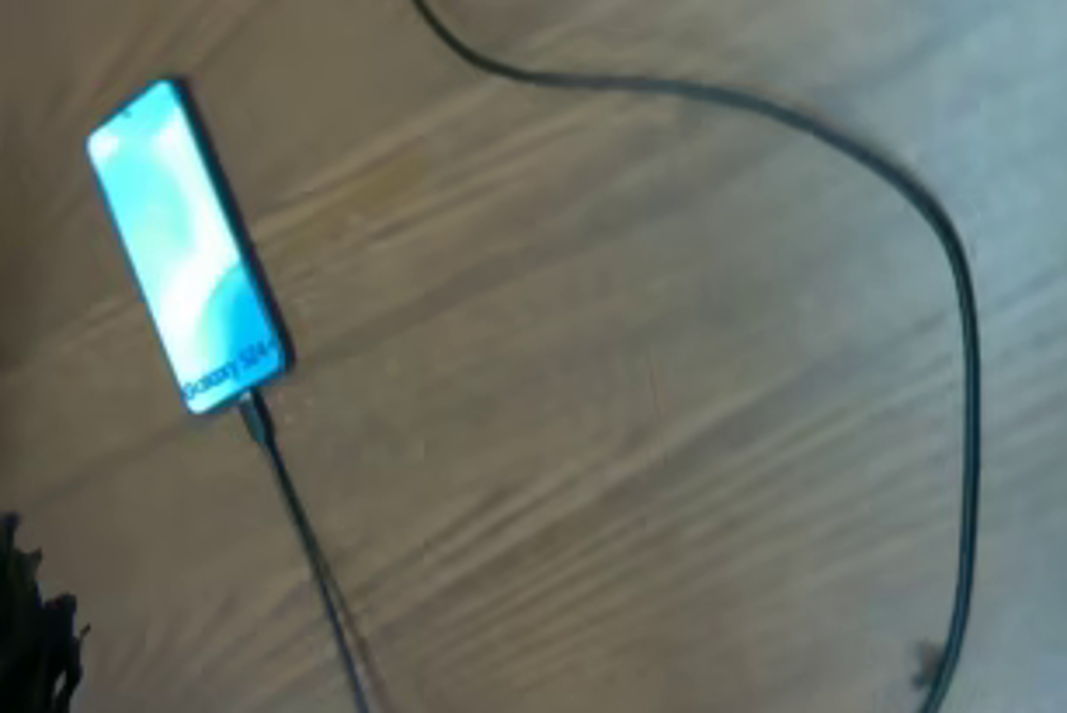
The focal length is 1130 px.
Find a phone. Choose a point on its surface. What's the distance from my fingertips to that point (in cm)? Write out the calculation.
Where the fingertips would meet: pixel (634, 614), depth ≈ 9.5 cm
Phone: pixel (210, 304), depth ≈ 55.8 cm
Ahead = object depth - fingertip depth = 55.8 - 9.5 = 46.3 cm
Right of the fingertips ≈ -21.1 cm
Down from the fingertips ≈ 1.7 cm
Total distance = √(ahead² + right² + down²) = √(46.3² + (-21.1)² + 1.7²) = 50.9 cm
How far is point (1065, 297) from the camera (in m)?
0.381
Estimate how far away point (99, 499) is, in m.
0.625
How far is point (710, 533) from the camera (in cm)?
45.1
